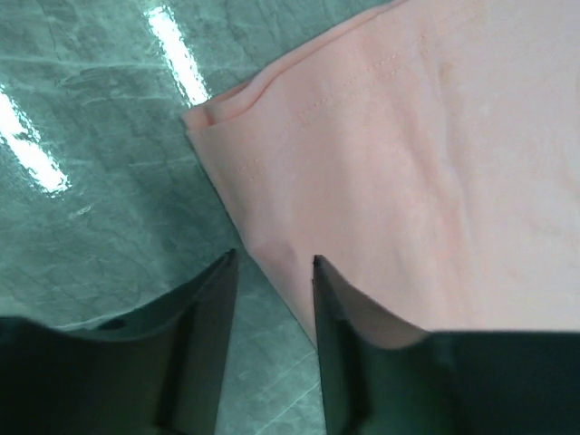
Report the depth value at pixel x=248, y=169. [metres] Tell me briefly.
Estimated at 0.161 meters.
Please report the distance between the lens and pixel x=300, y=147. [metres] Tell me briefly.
Approximately 0.168 meters.
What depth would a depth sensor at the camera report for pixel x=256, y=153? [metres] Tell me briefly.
Its depth is about 0.160 meters.
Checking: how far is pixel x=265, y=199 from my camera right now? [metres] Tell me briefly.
Pixel x=265, y=199 sits about 0.168 meters away.
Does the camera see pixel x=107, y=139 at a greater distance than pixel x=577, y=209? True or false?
false
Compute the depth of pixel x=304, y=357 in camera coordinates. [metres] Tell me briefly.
Pixel x=304, y=357 sits about 0.204 meters away.
